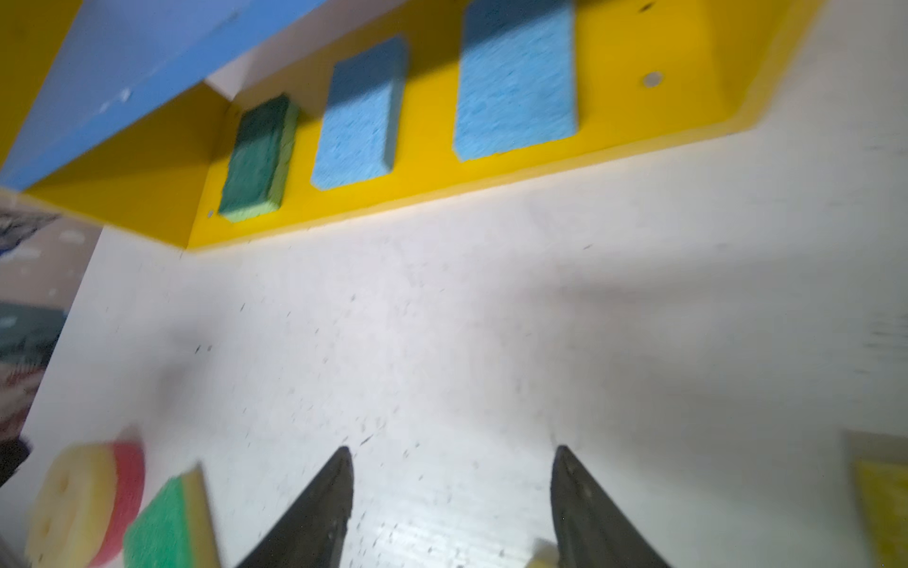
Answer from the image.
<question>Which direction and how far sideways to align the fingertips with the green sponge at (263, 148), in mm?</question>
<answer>178 millimeters to the left</answer>
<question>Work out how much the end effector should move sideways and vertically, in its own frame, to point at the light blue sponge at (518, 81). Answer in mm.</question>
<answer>44 millimeters to the right / 101 millimeters up</answer>
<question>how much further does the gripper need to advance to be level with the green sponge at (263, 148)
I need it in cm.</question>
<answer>26.5 centimeters</answer>
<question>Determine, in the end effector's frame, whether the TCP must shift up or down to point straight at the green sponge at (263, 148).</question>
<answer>up</answer>
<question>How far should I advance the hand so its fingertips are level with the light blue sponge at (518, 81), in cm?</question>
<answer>16.7 centimeters</answer>
